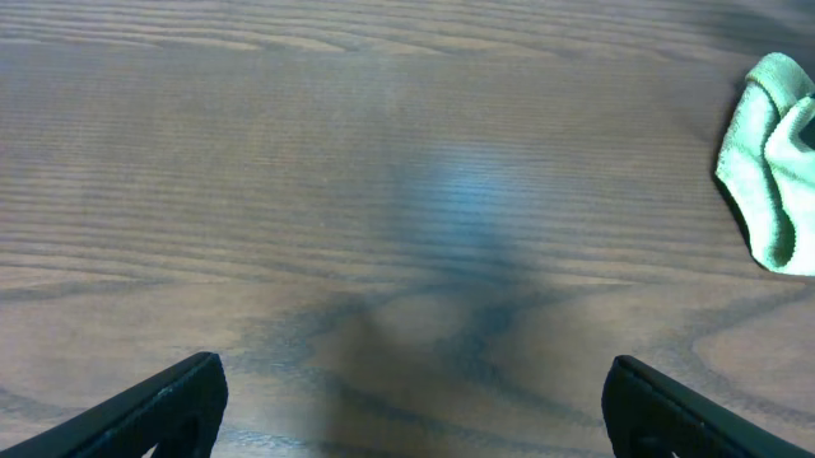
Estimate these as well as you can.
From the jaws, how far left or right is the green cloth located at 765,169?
22.7 centimeters right
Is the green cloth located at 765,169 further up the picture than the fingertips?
yes
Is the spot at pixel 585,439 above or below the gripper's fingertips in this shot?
below
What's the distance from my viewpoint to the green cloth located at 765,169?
26.1 centimeters
